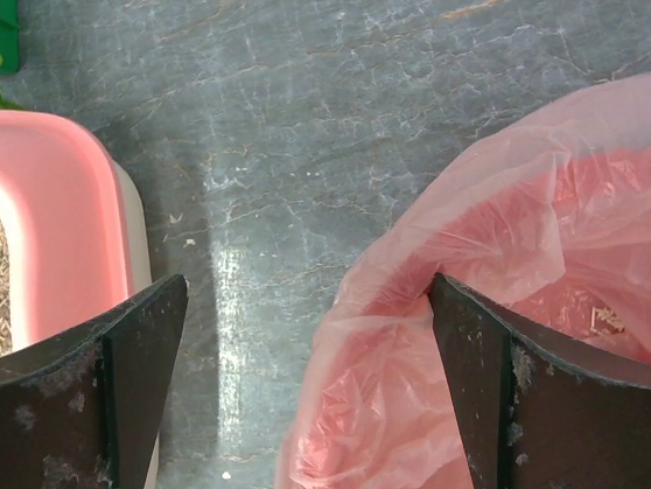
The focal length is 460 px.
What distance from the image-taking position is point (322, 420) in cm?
15.4

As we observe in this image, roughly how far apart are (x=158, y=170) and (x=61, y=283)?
14.9cm

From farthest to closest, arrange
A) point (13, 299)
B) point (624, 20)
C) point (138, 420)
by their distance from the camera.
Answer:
1. point (624, 20)
2. point (13, 299)
3. point (138, 420)

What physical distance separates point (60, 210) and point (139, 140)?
135 millimetres

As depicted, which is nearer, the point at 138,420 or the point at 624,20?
the point at 138,420

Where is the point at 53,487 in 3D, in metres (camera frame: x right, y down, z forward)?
(-0.045, 0.040, 0.075)

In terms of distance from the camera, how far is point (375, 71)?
1.199ft

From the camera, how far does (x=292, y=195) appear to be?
378 millimetres

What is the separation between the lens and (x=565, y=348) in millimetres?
88

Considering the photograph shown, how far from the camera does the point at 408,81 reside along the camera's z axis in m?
0.36

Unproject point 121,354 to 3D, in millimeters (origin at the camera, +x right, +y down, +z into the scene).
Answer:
(-45, 24, 100)

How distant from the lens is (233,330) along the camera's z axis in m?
0.39

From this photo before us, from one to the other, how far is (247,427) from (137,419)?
11.98 inches

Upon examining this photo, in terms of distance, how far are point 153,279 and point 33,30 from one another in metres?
0.26

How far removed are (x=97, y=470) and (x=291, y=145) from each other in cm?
31.4

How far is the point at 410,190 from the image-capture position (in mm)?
366

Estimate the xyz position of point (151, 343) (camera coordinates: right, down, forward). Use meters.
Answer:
(-0.045, 0.026, 0.117)

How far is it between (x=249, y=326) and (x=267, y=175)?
0.13 m

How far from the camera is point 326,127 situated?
372 mm

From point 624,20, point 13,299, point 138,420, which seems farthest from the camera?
point 624,20

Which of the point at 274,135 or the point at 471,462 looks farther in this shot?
the point at 274,135

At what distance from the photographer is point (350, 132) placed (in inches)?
14.56

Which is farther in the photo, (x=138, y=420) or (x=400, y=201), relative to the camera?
(x=400, y=201)
